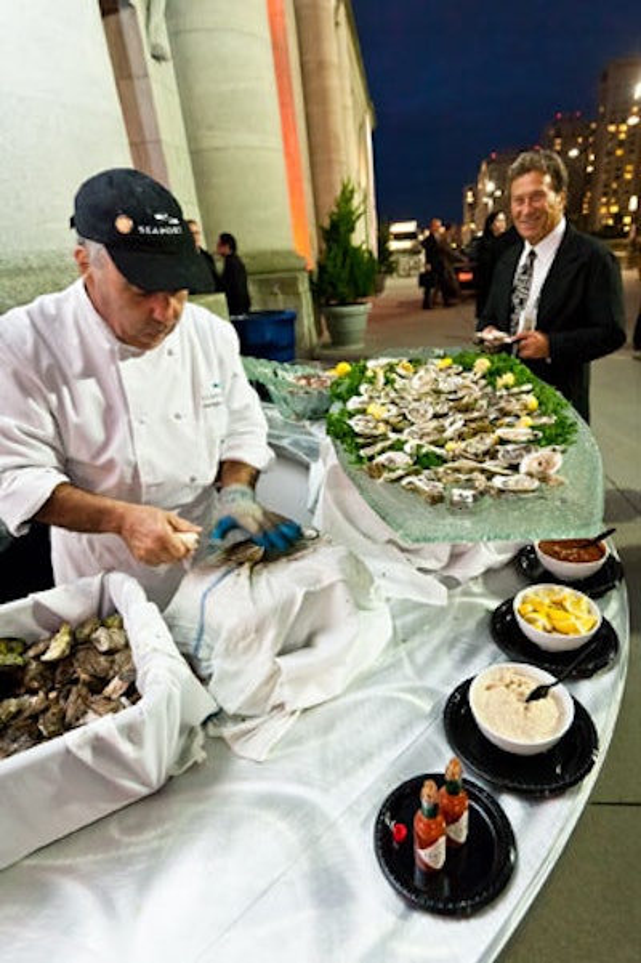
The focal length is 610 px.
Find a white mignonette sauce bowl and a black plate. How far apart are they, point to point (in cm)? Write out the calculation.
White mignonette sauce bowl: pixel (516, 712), depth ~ 91.0 cm
Black plate: pixel (523, 768), depth ~ 85.6 cm
Gap across the image ~ 5.9 cm
Depth gap = 91.0 - 85.6 = 5.4 cm
Distance = sqrt(gap across the image**2 + depth gap**2) = sqrt(5.9**2 + 5.4**2) = 8.0 cm
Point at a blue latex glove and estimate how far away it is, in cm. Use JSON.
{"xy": [250, 523], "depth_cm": 112.2}
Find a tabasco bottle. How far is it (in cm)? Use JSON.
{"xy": [428, 834], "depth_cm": 72.8}
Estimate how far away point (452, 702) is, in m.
0.942
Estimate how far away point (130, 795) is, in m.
0.829
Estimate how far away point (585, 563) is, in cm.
117.7
